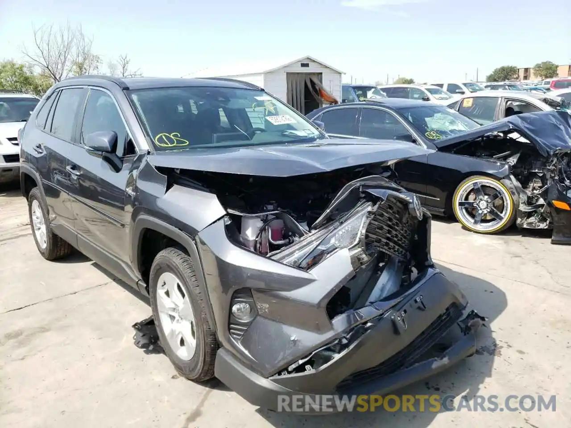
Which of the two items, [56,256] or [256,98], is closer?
[256,98]

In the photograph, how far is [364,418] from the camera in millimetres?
2613

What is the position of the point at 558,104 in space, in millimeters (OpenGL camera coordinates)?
(5807, 2328, -9852)

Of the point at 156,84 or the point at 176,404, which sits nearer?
the point at 176,404

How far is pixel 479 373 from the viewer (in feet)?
9.70

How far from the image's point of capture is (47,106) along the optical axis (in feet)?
15.9

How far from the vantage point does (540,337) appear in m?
3.37

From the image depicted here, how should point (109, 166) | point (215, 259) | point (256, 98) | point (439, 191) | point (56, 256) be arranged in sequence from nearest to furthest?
point (215, 259)
point (109, 166)
point (256, 98)
point (56, 256)
point (439, 191)

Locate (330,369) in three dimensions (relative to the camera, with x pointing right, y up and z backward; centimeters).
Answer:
(21, -75, -222)

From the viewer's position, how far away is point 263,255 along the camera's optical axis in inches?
98.8

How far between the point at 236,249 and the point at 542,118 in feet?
16.6

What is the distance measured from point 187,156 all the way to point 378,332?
4.90 ft

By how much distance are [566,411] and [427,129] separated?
14.7 ft

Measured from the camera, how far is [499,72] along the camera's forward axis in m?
60.9

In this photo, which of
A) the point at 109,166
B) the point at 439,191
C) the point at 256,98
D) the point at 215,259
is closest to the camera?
the point at 215,259

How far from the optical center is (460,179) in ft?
19.5

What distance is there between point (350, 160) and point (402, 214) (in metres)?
0.48

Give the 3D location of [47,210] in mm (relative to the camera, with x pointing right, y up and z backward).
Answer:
(-2425, 34, -4715)

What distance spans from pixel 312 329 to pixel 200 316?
72 centimetres

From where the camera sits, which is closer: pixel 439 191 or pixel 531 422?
pixel 531 422

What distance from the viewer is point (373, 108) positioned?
689 cm

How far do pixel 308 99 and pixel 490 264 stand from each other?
16041 millimetres

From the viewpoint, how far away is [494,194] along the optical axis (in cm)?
573
